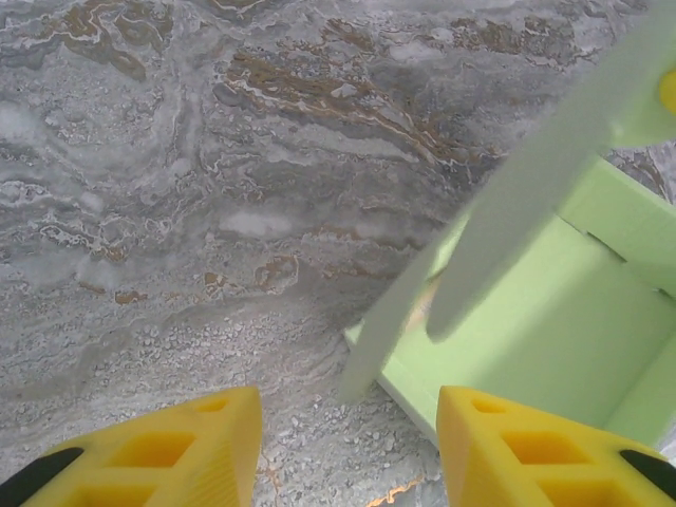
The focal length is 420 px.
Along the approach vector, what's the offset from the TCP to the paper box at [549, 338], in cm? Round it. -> Roughly 11 centimeters ahead of the tips.
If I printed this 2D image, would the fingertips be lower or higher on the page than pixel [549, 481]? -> The fingertips are higher in the 2D image.
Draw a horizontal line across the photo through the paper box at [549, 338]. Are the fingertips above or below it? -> In the photo, the fingertips are below the paper box at [549, 338].
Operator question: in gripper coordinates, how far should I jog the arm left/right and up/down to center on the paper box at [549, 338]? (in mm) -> It's 106 millimeters right and 62 millimeters down.
